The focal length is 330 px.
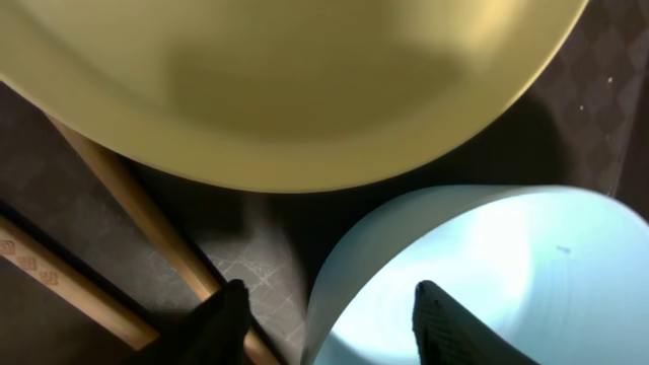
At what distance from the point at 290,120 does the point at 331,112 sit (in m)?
0.01

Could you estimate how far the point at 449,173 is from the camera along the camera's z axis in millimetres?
121

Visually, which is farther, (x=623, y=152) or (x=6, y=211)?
(x=623, y=152)

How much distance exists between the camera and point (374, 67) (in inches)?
4.09

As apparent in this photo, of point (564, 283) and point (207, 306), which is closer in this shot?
point (207, 306)

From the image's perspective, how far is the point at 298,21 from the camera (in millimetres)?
97

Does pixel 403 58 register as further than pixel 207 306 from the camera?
Yes

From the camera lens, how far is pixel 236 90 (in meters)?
0.10

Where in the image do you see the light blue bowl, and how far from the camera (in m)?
[487, 265], 0.127 m

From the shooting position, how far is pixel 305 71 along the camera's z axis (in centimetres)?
10.1

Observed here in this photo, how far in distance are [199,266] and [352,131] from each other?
0.07m

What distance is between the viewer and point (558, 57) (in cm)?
11.9

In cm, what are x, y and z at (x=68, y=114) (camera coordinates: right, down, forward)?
(-5.9, -1.6, 7.5)

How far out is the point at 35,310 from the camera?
0.336ft

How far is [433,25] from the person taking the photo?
0.340ft

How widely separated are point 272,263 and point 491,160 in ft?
0.29

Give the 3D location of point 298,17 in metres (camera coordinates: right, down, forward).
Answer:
(-0.008, -0.049, 0.097)

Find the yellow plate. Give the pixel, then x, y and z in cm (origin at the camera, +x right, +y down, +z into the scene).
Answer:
(285, 82), at (-1.3, -3.0, 10.0)

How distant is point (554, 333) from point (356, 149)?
0.10 m
